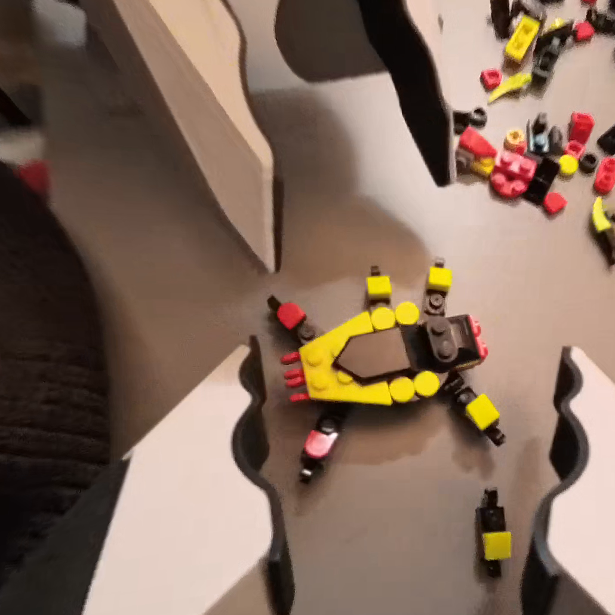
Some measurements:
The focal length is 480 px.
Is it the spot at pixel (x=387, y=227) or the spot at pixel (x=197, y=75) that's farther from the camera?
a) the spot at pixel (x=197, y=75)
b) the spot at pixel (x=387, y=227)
b
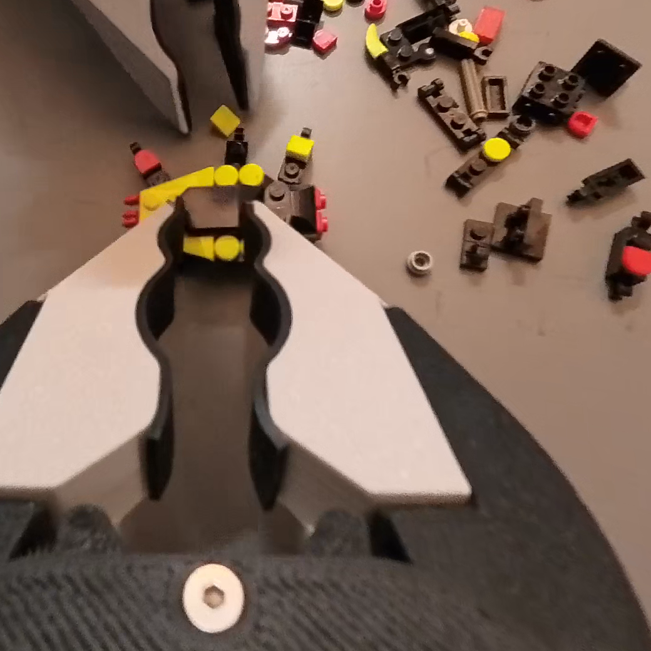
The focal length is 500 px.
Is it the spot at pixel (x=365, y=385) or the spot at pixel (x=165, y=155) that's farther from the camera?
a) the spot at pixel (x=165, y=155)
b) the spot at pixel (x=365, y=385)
a
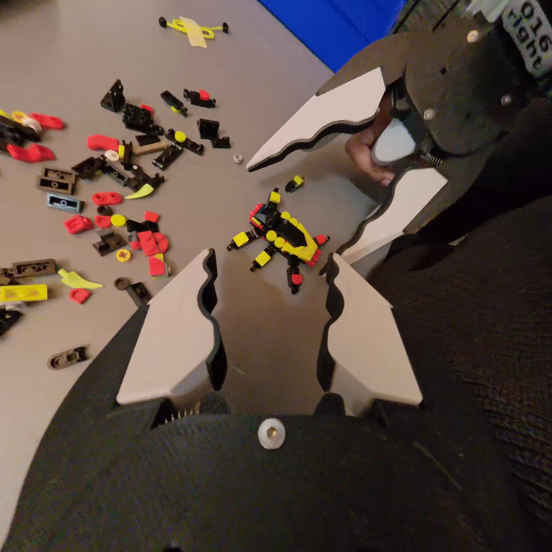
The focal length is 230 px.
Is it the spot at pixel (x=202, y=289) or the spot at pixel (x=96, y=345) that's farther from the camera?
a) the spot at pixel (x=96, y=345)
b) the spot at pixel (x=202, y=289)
a
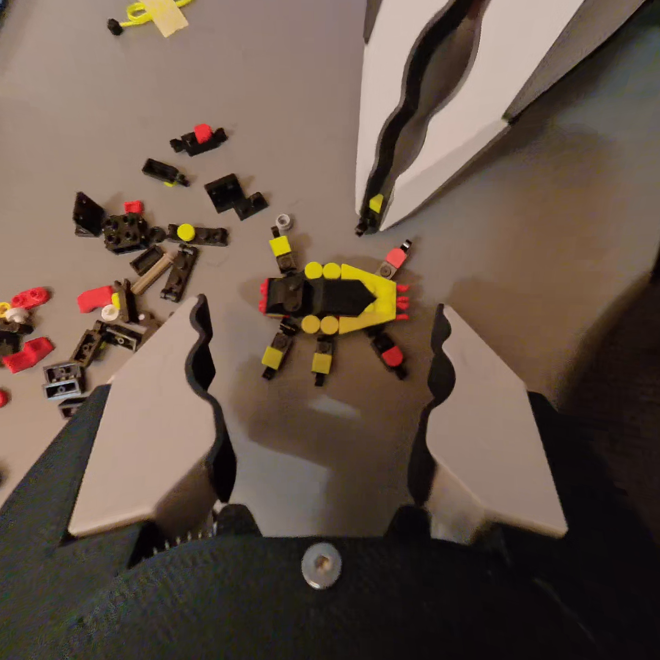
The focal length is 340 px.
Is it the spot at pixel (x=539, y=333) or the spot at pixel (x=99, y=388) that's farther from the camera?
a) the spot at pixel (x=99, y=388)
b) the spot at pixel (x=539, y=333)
b
